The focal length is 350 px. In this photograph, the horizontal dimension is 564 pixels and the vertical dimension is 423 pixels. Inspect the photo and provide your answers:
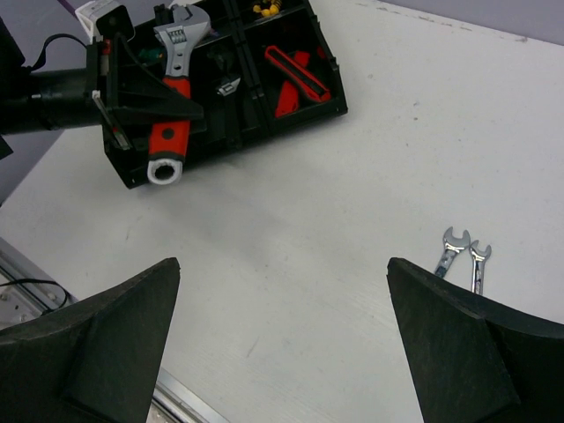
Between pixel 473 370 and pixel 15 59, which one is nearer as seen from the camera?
pixel 473 370

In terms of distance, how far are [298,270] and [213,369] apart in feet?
0.550

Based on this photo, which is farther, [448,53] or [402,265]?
[448,53]

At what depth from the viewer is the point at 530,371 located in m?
0.062

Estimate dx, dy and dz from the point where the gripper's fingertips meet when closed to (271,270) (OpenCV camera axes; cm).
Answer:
(-1.8, 5.5, 32.7)

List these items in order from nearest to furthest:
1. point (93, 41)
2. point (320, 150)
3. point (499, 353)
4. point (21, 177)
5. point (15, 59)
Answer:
1. point (499, 353)
2. point (15, 59)
3. point (93, 41)
4. point (320, 150)
5. point (21, 177)

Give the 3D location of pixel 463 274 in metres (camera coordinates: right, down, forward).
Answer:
(0.220, 0.075, 0.428)

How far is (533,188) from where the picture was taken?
451 mm

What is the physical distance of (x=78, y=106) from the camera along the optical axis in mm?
323

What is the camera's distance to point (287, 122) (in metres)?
0.514

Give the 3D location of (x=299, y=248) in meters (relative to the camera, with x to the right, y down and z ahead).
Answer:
(0.018, 0.047, 0.480)

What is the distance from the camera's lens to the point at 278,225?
1.635ft

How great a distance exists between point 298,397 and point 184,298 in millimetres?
200

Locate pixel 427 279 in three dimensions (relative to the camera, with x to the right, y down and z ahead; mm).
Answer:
(46, 21, 112)

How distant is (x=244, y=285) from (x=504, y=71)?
50.1 cm

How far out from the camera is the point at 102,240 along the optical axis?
21.38 inches

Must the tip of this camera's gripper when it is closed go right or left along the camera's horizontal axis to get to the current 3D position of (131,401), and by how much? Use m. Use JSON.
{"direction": "left", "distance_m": 0.045}

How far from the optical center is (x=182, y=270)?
1.640ft

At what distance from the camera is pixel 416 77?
0.545 meters

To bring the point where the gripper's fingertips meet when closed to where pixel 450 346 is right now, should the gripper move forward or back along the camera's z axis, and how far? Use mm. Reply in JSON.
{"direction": "back", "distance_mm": 56}

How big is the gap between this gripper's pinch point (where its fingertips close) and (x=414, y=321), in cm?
5.7

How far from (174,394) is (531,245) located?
48.9cm

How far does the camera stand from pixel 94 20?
1.135 ft

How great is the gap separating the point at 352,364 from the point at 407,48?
49.4cm

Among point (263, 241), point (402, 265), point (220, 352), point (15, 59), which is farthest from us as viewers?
point (263, 241)

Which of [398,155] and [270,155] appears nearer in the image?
[398,155]
